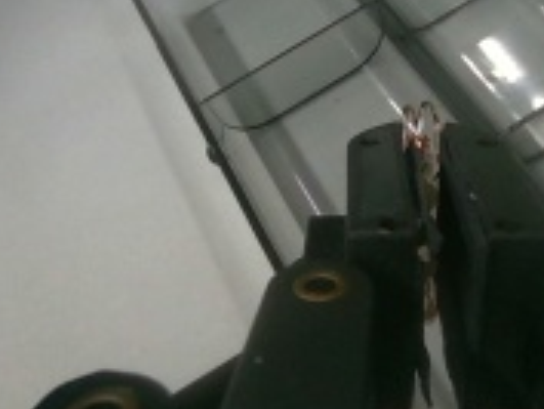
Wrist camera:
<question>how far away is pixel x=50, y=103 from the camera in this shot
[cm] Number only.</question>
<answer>24.7</answer>
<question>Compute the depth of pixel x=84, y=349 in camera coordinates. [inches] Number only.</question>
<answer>7.9</answer>
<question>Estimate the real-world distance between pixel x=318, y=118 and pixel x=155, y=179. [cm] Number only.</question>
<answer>5.6</answer>
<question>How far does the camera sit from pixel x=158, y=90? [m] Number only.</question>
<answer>0.234</answer>
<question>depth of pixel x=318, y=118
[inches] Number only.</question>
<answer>8.1</answer>
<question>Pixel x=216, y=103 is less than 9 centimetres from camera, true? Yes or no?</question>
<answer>no</answer>
